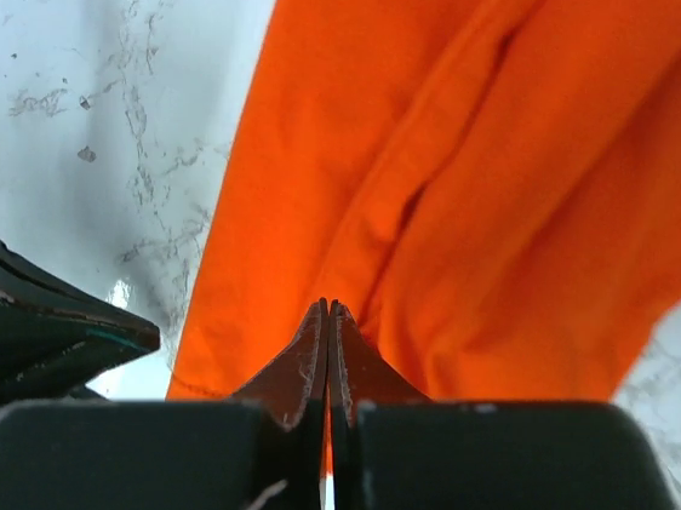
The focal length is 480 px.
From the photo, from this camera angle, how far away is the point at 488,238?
6.79 inches

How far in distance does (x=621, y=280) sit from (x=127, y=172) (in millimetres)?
219

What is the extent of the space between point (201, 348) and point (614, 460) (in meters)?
0.223

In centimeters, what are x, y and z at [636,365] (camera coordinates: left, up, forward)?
(-11.8, -4.4, 18.8)

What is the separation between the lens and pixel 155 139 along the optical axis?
0.220 m

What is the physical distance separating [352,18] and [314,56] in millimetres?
20

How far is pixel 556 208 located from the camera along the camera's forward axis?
6.50 inches

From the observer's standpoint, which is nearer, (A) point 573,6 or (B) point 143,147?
(A) point 573,6

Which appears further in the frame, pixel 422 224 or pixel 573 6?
pixel 422 224

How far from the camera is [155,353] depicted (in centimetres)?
26.0

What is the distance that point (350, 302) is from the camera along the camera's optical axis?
20.0 centimetres

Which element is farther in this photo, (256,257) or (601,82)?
(256,257)

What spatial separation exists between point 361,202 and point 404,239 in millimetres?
22

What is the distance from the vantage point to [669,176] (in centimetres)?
15.5

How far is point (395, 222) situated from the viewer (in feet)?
0.601

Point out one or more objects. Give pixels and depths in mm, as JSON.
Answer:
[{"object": "orange cloth", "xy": [496, 176], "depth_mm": 166}]

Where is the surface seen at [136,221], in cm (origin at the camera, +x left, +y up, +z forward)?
(10.3, 1.7, 23.7)

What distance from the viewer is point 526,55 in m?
0.157
